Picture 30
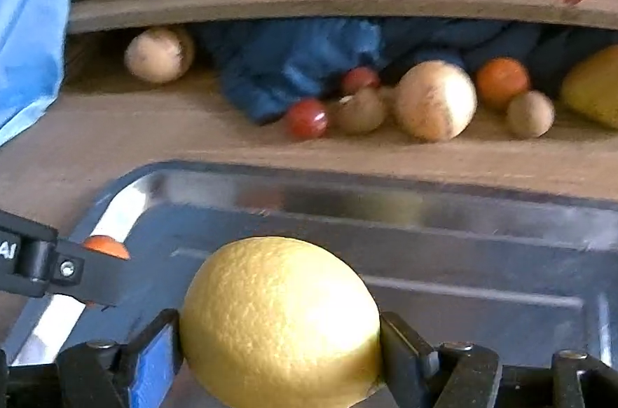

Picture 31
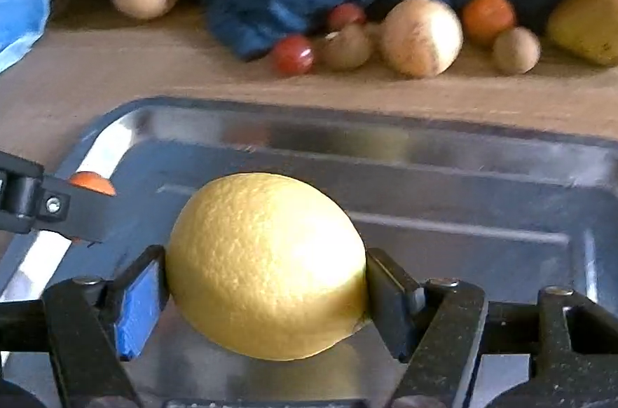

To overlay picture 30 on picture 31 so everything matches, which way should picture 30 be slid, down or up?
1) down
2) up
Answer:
2
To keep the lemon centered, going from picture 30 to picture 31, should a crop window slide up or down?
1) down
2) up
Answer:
2
